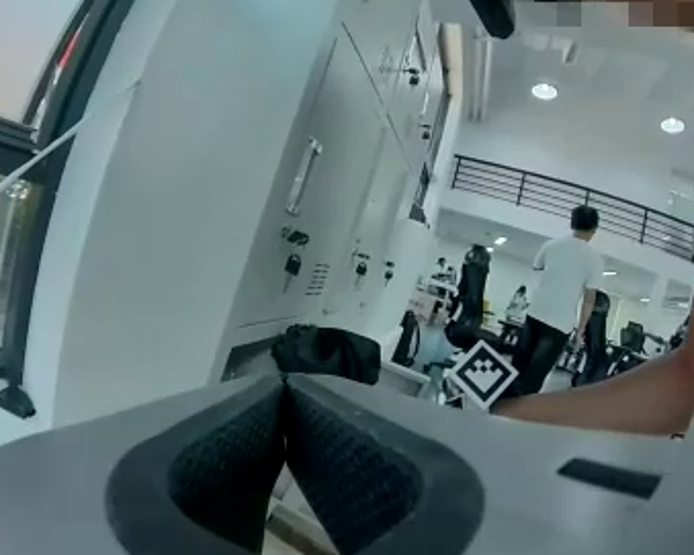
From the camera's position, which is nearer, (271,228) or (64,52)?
(271,228)

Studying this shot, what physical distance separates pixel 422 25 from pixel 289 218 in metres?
0.736

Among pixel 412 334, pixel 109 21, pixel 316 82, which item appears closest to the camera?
pixel 316 82

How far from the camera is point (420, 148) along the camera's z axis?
104.0cm

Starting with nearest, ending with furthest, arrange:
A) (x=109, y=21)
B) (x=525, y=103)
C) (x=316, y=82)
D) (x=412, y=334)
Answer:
(x=316, y=82) → (x=109, y=21) → (x=412, y=334) → (x=525, y=103)

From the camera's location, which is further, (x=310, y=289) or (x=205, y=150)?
(x=310, y=289)

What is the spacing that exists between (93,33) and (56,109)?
0.248 metres

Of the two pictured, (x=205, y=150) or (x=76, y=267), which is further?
(x=76, y=267)

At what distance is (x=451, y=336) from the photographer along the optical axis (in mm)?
2899

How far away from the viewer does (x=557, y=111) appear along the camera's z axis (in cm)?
546.9

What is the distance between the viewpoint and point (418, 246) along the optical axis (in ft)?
4.976

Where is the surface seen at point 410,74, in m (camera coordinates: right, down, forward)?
(0.187, -0.522, 0.710)

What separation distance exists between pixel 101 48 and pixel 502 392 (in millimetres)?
1143

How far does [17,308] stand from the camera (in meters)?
0.606

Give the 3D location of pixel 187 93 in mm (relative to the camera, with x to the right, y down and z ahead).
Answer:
(-273, -322, 429)

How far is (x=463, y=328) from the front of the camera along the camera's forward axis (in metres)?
2.823

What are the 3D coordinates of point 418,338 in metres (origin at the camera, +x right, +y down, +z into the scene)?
(0.666, 0.572, 2.919)

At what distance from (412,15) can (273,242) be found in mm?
688

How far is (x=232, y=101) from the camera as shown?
393 millimetres

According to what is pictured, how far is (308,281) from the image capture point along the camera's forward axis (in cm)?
56.8

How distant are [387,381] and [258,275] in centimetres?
36.4

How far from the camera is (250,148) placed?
379 mm

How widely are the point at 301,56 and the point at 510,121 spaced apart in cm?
721.5
